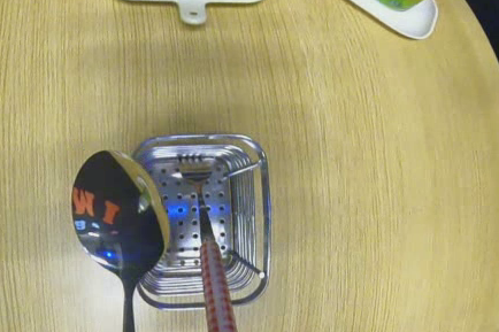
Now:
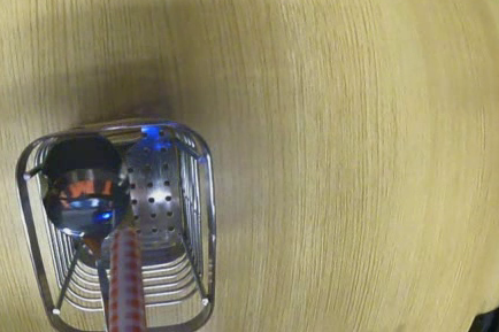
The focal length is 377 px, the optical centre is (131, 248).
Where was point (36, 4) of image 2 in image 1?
[124, 60]
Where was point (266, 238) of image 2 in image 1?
[298, 261]
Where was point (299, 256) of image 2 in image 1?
[326, 279]
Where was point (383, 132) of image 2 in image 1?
[391, 173]
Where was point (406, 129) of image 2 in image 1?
[410, 170]
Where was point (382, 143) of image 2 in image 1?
[391, 181]
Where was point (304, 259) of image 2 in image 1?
[330, 281]
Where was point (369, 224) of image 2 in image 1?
[385, 252]
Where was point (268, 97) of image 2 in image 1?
[299, 144]
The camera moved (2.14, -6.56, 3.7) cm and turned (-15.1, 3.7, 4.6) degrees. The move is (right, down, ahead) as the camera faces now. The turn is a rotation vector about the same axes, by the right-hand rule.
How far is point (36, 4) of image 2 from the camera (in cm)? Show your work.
In image 1: (124, 60)
Lens distortion: too large to triangulate
Depth ≈ 18.4 cm
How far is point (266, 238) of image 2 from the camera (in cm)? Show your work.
In image 1: (298, 261)
Lens distortion: too large to triangulate
Depth ≈ 24.9 cm
